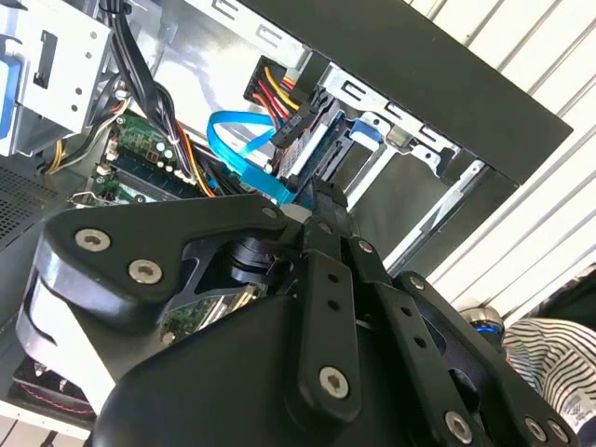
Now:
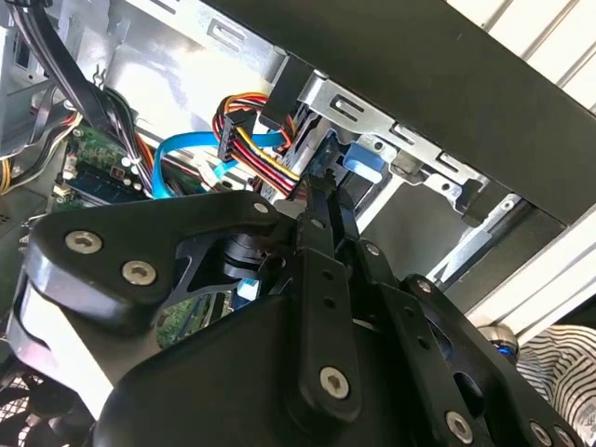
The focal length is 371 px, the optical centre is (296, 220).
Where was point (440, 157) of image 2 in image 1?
[422, 130]
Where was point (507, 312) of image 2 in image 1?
[494, 295]
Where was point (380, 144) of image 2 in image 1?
[377, 121]
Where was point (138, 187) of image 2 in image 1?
[169, 169]
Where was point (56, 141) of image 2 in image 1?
[101, 127]
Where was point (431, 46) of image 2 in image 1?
[414, 46]
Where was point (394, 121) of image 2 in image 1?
[388, 101]
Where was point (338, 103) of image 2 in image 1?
[347, 87]
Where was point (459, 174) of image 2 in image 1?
[437, 143]
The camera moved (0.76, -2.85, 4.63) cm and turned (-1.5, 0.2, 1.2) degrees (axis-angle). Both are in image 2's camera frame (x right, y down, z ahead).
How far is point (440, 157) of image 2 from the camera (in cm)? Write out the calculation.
In image 1: (422, 130)
Lens distortion: small
With the camera's turn undone = (422, 130) rotated by (1.5, -0.2, -1.2) degrees = (419, 117)
Disparity in y = 117 - 157 = -40 px
Pixels from centre = 117 - 220 = -103 px
Depth = (focal length · move down - pixels from centre · move ahead) / disparity = (371 · (-2.85) - (-103) · 4.63) / (-40) = (-1057.35 - (-476.89)) / (-40) = -580.46 / (-40) = 14.5 cm
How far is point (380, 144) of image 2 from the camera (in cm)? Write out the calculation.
In image 1: (377, 121)
Lens distortion: small
With the camera's turn undone = (377, 121) rotated by (1.5, -0.2, -1.2) degrees = (374, 109)
Disparity in y = 109 - 144 = -35 px
Pixels from centre = 109 - 220 = -111 px
Depth = (focal length · move down - pixels from centre · move ahead) / disparity = (371 · (-2.85) - (-111) · 4.63) / (-35) = (-1057.35 - (-513.93)) / (-35) = -543.42 / (-35) = 15.5 cm
